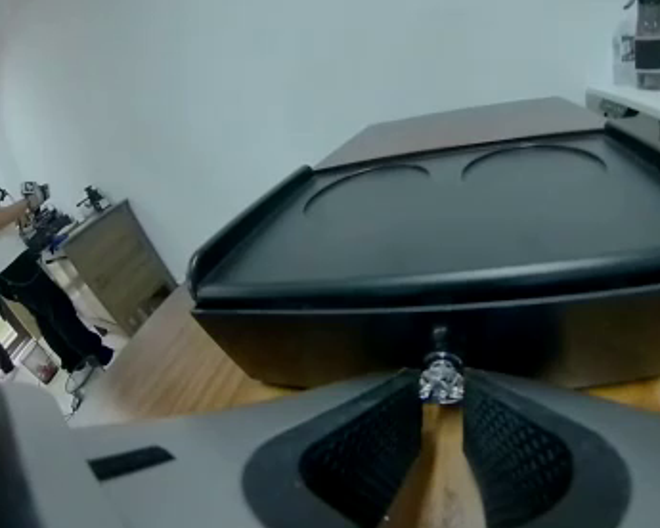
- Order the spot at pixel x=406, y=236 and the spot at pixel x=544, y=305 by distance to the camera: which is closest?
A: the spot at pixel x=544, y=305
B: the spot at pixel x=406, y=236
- A
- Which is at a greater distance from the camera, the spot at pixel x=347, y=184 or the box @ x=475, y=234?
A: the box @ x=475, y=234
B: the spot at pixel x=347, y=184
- B
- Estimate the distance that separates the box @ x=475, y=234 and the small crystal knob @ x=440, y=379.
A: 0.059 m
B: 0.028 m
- A
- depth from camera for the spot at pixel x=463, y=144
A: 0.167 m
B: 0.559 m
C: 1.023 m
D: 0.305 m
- A
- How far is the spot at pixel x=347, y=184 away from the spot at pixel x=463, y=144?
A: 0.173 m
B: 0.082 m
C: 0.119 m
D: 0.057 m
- B
